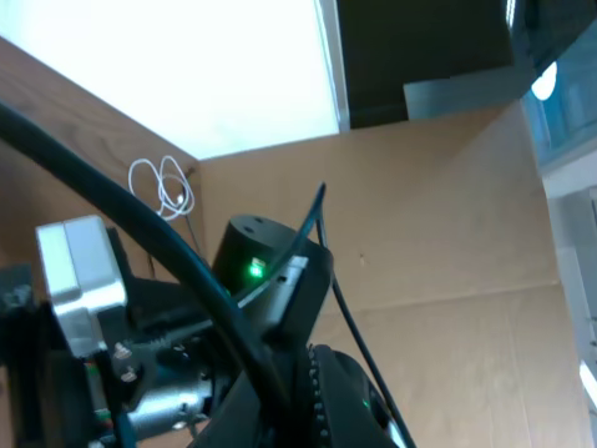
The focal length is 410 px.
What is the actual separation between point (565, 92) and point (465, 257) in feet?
9.643

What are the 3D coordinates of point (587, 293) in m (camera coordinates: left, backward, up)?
(-2.275, -3.189, -0.550)

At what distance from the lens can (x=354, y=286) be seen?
91.5 cm

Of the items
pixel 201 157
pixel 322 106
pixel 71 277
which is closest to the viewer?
pixel 71 277

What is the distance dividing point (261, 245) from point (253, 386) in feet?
0.492

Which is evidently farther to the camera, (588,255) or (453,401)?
(588,255)

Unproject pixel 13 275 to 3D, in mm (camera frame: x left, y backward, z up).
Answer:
(143, -199, -26)

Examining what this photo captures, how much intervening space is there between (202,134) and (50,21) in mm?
407

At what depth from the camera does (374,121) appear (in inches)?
36.51

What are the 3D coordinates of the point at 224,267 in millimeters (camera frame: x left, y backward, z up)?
(41, -224, -24)

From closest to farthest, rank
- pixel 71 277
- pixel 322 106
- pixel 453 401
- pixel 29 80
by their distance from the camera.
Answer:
pixel 71 277 → pixel 29 80 → pixel 322 106 → pixel 453 401

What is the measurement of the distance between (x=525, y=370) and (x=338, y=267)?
0.450 metres

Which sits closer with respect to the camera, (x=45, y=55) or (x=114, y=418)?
(x=114, y=418)

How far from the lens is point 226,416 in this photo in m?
0.062

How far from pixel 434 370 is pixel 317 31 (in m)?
0.719

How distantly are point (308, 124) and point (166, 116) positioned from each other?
1.011 feet

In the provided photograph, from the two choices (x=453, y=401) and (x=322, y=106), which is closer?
(x=322, y=106)

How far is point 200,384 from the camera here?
222mm

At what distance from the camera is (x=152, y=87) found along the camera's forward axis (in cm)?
63.6

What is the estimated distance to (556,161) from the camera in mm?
1913

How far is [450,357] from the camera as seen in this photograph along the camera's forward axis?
2.887 ft

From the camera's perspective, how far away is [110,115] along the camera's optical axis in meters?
0.645

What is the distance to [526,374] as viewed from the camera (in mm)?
860
